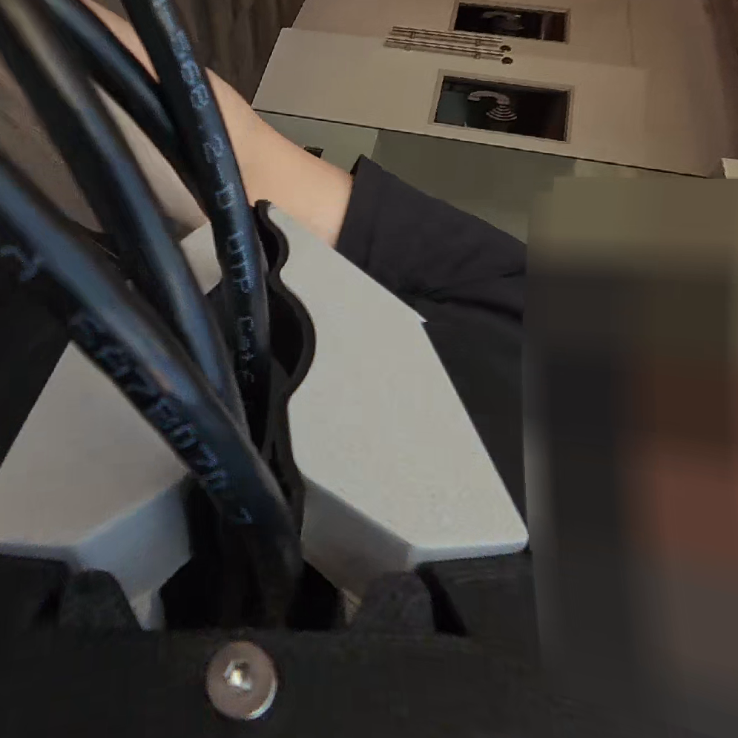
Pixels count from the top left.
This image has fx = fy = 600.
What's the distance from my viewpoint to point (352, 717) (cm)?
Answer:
5.4 centimeters
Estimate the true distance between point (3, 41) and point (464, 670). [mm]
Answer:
70 millimeters
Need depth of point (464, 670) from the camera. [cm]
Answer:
5.9 centimeters
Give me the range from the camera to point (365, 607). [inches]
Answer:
2.5 inches
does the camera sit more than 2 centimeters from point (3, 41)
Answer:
yes
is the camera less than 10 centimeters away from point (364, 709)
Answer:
yes
